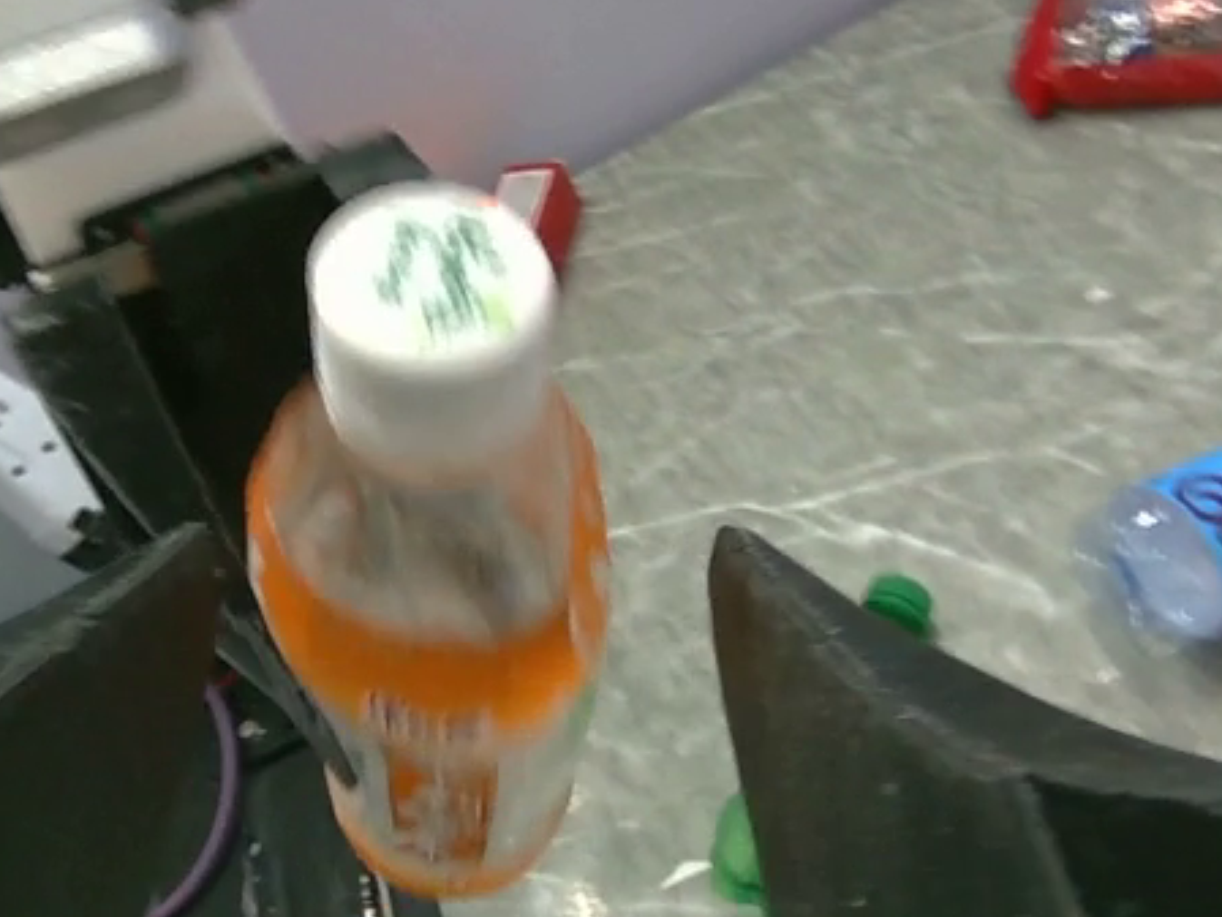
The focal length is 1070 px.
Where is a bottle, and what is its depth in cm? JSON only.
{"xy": [439, 586], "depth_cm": 15.2}
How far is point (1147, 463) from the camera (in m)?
0.49
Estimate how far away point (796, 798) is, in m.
0.10
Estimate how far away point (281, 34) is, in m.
0.72
